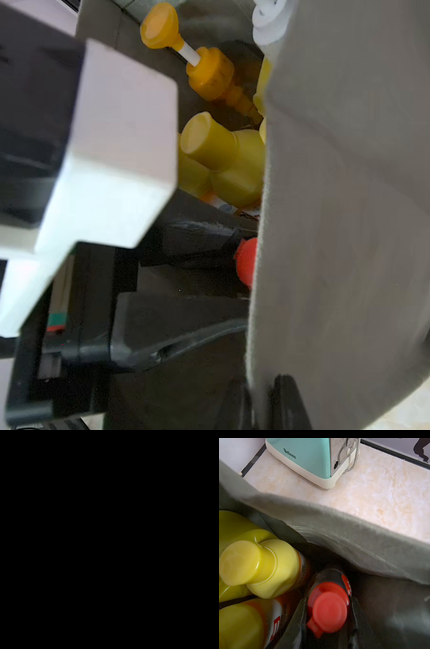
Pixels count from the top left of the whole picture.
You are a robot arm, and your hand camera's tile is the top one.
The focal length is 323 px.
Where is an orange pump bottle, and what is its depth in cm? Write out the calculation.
Pixel: (208, 72)
Endpoints: (190, 83), (220, 50)
Span in the image = √((220 - 190)² + (83 - 50)²) = 45 px
Actual span ≈ 3.3 cm
Distance = focal length × actual span / span in the image = 323 × 3.3 / 45 = 23.7 cm
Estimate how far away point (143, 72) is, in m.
0.070
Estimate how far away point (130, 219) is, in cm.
6.7
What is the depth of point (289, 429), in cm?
7.1
